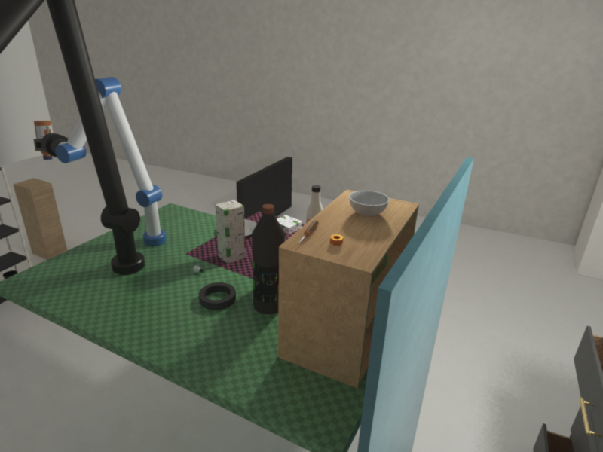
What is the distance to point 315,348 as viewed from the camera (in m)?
0.98

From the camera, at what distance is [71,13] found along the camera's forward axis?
1.01m

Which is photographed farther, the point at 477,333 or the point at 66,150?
the point at 477,333

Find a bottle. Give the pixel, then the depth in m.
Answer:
(266, 261), 1.130 m

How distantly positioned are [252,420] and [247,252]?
0.69m

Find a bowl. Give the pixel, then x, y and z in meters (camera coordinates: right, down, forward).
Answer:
(368, 200), at (0.176, -0.068, 1.126)

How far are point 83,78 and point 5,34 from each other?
21.9 centimetres

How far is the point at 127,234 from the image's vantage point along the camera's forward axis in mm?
1331

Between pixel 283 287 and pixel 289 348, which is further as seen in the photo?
pixel 289 348

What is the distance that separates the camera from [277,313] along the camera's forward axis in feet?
3.97

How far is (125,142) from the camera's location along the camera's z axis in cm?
140.8

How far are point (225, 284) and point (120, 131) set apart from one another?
61.0 centimetres

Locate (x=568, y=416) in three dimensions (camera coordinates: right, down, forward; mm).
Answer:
(1221, 873, 1967)

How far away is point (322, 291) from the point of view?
0.91 m

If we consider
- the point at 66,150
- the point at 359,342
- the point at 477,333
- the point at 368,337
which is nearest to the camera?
the point at 359,342

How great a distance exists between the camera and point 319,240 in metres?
0.95

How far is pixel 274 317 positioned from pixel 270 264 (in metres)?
0.16

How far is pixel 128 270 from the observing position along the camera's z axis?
1.36m

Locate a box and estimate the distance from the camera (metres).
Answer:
(289, 224), 1.666 metres

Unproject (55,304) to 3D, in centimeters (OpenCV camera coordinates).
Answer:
(-69.5, 22.3, 121.7)
